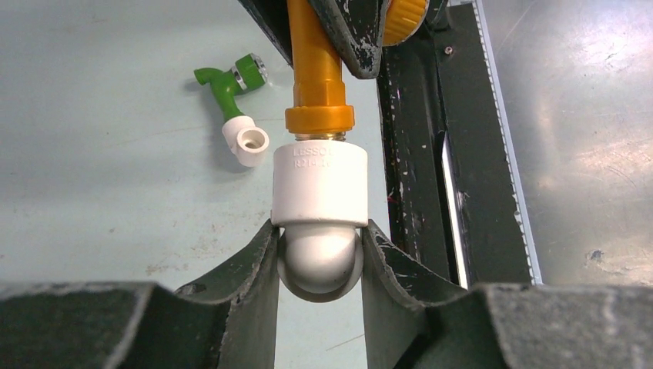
**Question:** Please report the distance between the lens and the point at <440, 57>. A rough figure will do.
**Answer:** 402 mm

**Question:** Is the point at <176, 224> less than 200 mm away from where the picture was taken? Yes or no?
**Answer:** no

**Question:** Depth reading at the point at <236, 207>? A rough figure will do.
**Answer:** 377 mm

**Question:** What's the distance from my viewpoint to the point at <557, 261>? A rough figure will do.
**Answer:** 327 mm

**Question:** Quick one: depth of the point at <17, 277>? A rough figure will do.
**Answer:** 378 mm

**Question:** the depth at the point at <638, 209>? A rough figure will do.
**Answer:** 334 mm

**Question:** Estimate how far from the lens the point at <159, 185> is. A rough figure will do.
**Answer:** 394 mm

**Question:** How far would I have to move to get from the point at <440, 57> to the point at <176, 224> in a straight line? A rough figure will do.
**Answer:** 371 mm

